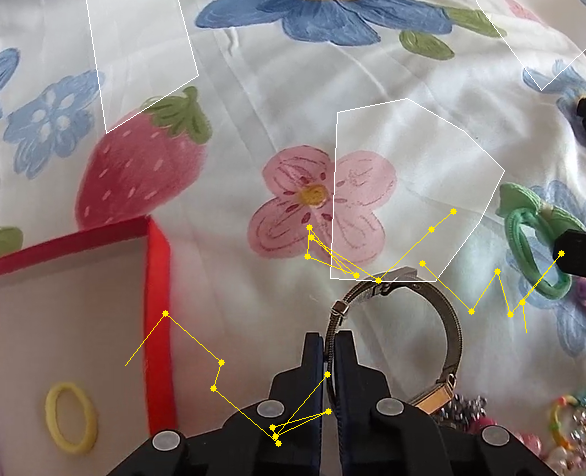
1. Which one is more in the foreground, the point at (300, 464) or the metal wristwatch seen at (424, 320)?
the point at (300, 464)
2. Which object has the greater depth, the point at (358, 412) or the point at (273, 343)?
the point at (273, 343)
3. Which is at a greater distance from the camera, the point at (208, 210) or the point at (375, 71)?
the point at (375, 71)
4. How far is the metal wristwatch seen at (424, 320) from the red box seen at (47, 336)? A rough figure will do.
20 cm
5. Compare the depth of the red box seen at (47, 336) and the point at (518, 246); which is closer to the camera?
the point at (518, 246)
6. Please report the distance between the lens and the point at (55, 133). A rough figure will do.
23 cm
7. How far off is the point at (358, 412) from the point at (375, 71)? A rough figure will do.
22 cm
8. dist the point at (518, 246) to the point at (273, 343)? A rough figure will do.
11 cm
